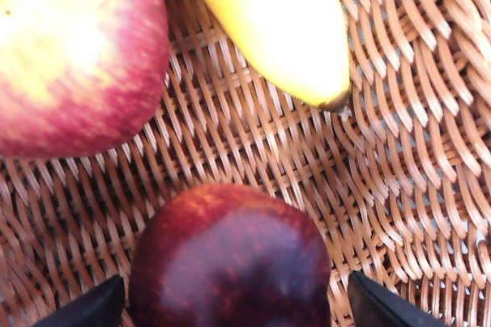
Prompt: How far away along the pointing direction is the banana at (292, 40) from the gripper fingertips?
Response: About 2.0 cm.

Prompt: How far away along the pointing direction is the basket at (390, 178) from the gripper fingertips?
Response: About 2.7 cm.

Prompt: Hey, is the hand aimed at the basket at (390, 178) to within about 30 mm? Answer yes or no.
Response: no

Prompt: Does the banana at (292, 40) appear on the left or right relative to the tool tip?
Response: Confirmed: right.

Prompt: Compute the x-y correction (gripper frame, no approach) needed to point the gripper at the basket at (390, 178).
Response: You'd move 5.7 cm to the right and 2.8 cm up.

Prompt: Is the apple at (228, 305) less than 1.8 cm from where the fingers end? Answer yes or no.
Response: no

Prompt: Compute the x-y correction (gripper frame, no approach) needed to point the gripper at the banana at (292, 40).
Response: Aligning the claw with the banana at (292, 40) in the end effector's frame takes 1.6 cm to the right and 7.6 cm up.

